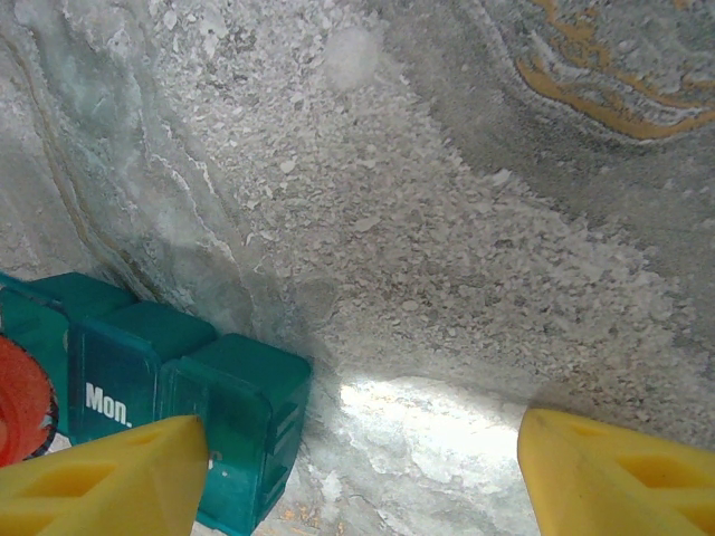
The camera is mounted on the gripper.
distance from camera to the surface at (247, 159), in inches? 4.1 in
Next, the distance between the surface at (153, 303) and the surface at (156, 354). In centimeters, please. 2.8 cm
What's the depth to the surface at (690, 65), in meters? 0.071 m
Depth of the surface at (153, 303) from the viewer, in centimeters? 12.2 cm
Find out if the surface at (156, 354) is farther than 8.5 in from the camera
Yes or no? No
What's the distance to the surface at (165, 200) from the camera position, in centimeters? 11.5 cm
